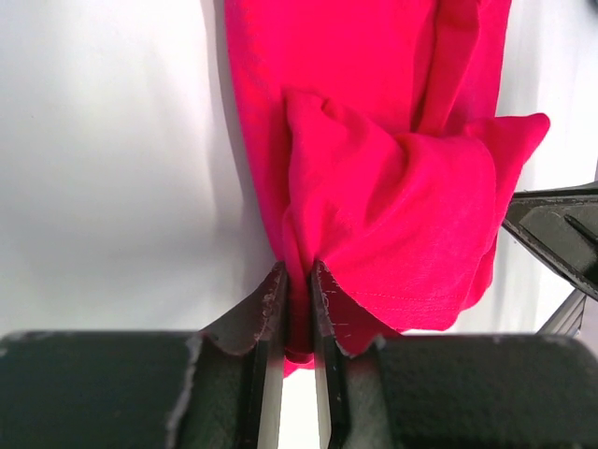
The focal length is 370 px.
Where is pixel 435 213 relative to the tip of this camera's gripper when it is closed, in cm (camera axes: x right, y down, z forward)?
(6.2, -2.1, 1.2)

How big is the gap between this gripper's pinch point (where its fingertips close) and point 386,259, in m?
0.039

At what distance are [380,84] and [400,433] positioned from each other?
0.166m

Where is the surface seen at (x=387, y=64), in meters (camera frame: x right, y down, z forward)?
(0.041, -0.075, 0.171)

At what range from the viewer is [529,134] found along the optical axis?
19.2 cm

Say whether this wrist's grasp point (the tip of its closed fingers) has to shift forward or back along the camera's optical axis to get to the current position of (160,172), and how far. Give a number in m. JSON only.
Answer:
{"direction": "back", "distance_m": 0.029}

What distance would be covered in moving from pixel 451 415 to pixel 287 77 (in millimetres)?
135

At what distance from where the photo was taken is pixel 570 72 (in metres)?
0.372

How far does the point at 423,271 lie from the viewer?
0.541ft

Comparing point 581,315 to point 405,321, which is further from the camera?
point 581,315

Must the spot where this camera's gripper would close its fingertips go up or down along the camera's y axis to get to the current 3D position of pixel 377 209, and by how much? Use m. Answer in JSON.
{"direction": "up", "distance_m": 0.023}

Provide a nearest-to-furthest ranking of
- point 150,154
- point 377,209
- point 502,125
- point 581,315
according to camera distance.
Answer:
point 150,154, point 377,209, point 502,125, point 581,315

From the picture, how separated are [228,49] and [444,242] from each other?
0.404 ft

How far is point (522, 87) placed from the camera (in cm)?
30.0

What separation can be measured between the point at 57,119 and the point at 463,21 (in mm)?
189

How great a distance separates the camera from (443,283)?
0.174m

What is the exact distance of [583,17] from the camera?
366 mm

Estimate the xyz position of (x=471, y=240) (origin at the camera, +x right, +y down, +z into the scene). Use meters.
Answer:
(0.084, 0.009, 0.177)

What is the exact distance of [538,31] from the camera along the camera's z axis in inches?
11.91

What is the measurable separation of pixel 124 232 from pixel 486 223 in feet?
0.531

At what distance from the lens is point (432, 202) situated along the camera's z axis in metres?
0.160

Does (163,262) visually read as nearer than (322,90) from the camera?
Yes

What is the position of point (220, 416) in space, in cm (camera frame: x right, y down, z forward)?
(-1.0, 2.4, 4.3)

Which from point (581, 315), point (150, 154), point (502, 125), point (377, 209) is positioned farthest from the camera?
point (581, 315)

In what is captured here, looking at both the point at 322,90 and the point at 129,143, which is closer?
the point at 129,143

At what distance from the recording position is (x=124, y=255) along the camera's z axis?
0.386 feet

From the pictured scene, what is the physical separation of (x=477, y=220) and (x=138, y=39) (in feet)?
0.526
